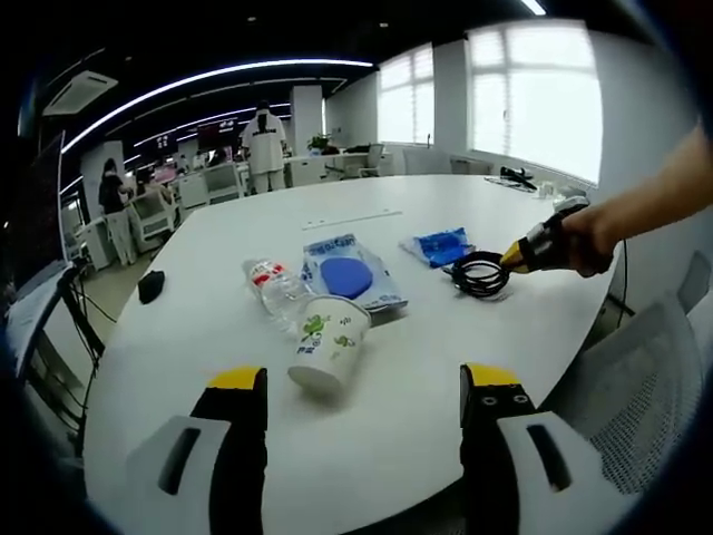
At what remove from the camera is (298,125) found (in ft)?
16.69

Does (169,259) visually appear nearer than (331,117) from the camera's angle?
Yes

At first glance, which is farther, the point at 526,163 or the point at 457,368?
the point at 526,163

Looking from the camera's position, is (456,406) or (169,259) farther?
(169,259)

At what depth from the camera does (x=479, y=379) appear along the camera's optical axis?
0.09m

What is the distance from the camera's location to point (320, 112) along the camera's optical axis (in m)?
5.21

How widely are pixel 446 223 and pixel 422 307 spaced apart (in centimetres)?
36.1

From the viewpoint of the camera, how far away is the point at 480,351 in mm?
237

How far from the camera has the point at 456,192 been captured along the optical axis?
957mm

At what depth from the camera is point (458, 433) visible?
0.515ft

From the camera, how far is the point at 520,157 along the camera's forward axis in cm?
197.9

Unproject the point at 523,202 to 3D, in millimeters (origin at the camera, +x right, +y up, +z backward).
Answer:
(748, 296, -891)

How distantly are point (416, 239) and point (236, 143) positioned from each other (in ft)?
10.86

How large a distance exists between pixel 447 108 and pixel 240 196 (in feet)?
10.02

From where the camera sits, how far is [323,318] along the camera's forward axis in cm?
21.1

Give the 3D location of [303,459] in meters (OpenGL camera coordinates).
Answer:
(-0.050, -0.162, -0.141)

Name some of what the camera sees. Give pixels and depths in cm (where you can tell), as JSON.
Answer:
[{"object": "coiled black cable", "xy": [480, 273]}, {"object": "small blue packet", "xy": [441, 246], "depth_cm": 44.4}, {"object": "blue-and-white packet", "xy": [353, 274], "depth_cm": 36.5}, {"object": "white paper cup", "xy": [328, 346], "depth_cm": 19.0}, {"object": "mesh chair", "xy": [641, 390]}, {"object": "clear plastic bottle", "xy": [274, 287]}]

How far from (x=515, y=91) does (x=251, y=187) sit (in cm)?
336.6
